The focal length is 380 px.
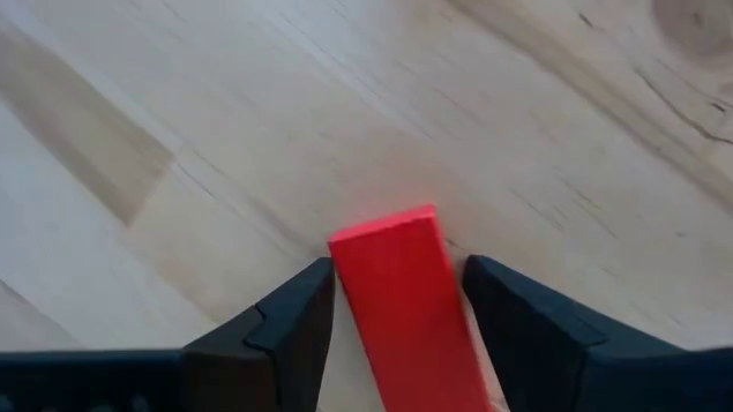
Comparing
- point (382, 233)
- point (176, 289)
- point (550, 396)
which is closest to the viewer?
point (550, 396)

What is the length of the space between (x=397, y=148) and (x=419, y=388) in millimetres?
66

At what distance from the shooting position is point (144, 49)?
10.3 cm

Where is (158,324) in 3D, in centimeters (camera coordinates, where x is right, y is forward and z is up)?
(-6.7, 12.0, -3.8)

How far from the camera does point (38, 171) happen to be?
4.55 inches

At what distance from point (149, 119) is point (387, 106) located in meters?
0.07

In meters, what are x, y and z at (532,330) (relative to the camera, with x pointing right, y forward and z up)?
(0.033, 0.073, -0.025)

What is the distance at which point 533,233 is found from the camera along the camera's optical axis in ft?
0.32

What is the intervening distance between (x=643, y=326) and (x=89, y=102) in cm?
16.8

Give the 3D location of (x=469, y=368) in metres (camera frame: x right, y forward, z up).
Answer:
(0.028, 0.100, -0.044)

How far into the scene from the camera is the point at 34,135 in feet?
0.37

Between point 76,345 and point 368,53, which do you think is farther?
point 76,345

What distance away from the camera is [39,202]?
4.64 inches

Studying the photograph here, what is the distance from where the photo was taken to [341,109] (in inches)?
3.90

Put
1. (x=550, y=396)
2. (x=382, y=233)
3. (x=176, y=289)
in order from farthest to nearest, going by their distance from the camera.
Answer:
(x=176, y=289)
(x=382, y=233)
(x=550, y=396)

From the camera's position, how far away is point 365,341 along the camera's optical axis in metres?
0.10

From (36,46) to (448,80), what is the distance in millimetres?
116

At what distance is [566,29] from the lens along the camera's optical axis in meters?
0.09

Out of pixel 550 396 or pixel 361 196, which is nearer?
pixel 550 396

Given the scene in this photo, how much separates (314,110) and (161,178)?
0.166 ft

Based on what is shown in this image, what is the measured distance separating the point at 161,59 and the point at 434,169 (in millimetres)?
81

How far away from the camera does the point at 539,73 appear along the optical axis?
0.09 m

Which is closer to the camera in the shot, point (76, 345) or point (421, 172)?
point (421, 172)
